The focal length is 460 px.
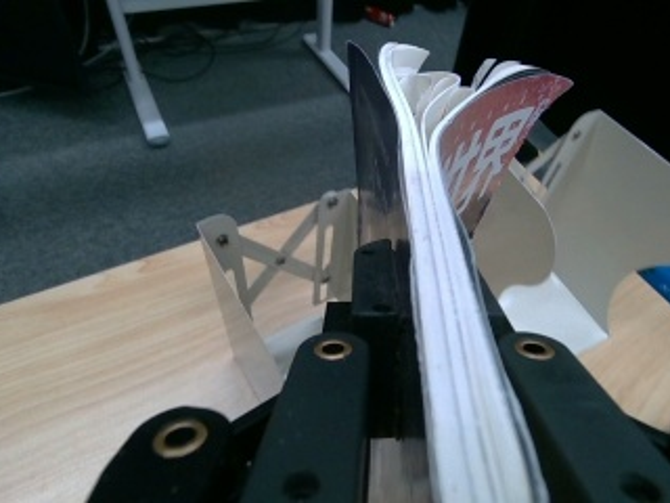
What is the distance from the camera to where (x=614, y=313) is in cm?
44.7

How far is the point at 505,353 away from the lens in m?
0.071

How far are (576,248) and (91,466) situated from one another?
0.456 meters

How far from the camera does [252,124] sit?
62.73 inches

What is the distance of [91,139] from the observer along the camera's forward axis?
148.6 centimetres

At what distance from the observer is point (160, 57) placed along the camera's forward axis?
1801 mm

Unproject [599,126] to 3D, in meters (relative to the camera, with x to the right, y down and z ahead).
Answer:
(0.226, -0.106, 0.372)

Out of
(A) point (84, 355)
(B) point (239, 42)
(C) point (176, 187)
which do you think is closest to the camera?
(A) point (84, 355)

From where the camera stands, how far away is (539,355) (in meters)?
0.071

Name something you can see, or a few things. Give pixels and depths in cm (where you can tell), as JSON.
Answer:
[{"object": "rack", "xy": [610, 229], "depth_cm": 39.3}, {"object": "magazine", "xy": [442, 260]}]

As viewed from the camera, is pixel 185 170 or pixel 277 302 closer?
pixel 277 302

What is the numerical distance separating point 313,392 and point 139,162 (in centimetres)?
152.5

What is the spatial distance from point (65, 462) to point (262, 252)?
211 mm

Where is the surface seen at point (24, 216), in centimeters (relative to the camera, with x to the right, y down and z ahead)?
(-83.9, -9.4, 127.6)

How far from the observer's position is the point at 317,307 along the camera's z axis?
1.410 feet

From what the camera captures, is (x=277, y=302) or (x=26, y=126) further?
(x=26, y=126)

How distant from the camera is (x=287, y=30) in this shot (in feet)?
6.568

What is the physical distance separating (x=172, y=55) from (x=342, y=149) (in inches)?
32.43
